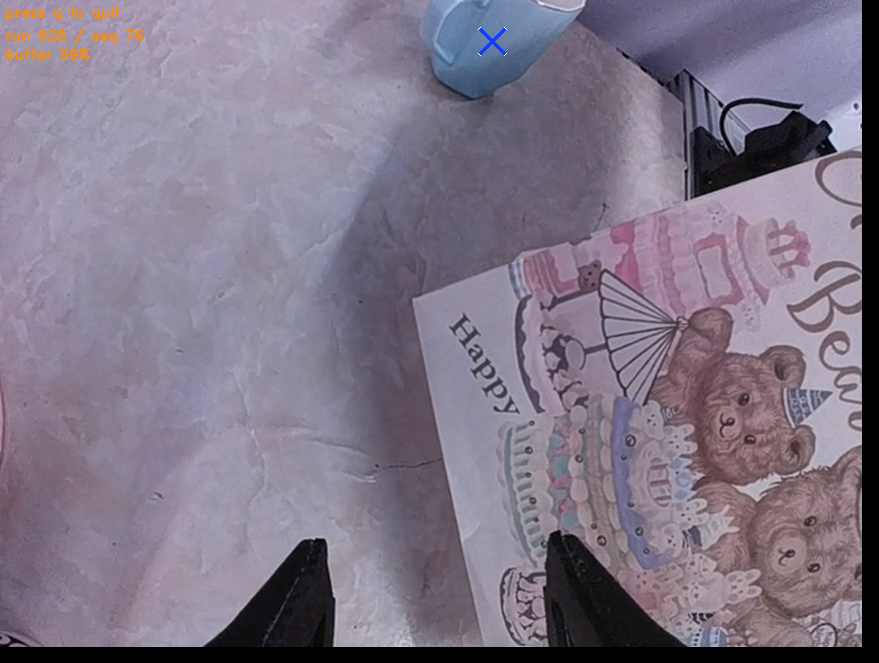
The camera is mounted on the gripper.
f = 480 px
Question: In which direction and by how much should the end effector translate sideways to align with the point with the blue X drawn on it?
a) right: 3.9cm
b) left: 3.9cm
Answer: a

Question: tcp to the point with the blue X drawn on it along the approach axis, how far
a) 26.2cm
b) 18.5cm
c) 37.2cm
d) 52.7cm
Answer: a

